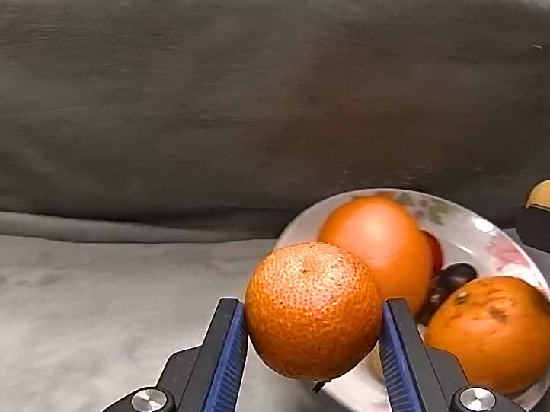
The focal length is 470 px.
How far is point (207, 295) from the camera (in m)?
0.267
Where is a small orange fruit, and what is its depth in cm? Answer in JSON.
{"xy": [375, 229], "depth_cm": 24.4}
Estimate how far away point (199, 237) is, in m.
0.304
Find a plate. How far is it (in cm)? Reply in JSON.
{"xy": [468, 236], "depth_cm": 31.6}
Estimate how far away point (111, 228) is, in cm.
29.1
